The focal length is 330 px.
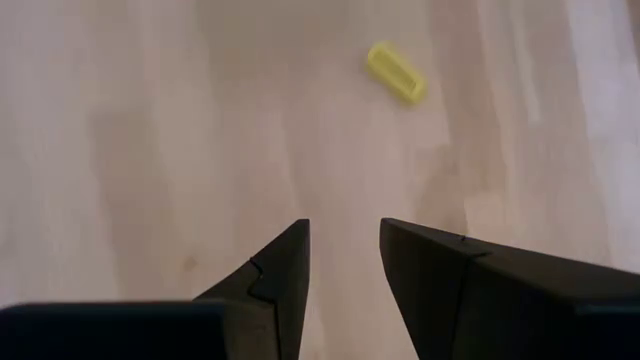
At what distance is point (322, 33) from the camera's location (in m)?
0.26

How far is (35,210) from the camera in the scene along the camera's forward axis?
22.4cm

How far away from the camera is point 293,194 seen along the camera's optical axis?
9.98 inches

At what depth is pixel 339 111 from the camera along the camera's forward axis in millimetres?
261

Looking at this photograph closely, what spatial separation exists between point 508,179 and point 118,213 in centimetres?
31.7

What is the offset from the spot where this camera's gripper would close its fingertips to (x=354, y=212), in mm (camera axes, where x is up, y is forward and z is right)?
(-9, 152, 18)

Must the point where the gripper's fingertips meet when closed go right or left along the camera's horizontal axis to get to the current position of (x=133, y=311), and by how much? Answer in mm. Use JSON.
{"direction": "left", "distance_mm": 30}

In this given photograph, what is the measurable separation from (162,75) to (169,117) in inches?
1.23

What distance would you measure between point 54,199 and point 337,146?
0.21 m

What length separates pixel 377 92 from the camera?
0.27m

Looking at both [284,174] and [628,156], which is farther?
[628,156]

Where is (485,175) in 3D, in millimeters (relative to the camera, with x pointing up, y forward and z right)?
(3, 282, 145)

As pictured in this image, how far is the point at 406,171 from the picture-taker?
269 millimetres

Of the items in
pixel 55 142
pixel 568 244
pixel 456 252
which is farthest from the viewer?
pixel 568 244

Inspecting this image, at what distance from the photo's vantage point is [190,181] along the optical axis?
0.24 m

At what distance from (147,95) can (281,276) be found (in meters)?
0.22

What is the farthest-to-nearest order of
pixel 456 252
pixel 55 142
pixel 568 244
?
pixel 568 244
pixel 55 142
pixel 456 252

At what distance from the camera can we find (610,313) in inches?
1.44

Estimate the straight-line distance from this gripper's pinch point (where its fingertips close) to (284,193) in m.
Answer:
0.15

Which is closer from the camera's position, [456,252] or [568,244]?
[456,252]

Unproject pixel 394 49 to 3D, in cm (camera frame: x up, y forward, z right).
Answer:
(10.7, 26.9, 6.3)

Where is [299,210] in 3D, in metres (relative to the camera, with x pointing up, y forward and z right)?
(-0.025, 0.254, -0.015)

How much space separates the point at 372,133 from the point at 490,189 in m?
0.12

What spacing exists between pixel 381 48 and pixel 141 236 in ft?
0.77

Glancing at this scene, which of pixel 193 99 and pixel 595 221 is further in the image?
pixel 595 221

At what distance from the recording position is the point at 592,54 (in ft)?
0.99

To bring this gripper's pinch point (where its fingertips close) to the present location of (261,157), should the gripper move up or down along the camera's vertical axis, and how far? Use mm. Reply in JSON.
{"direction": "up", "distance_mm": 35}
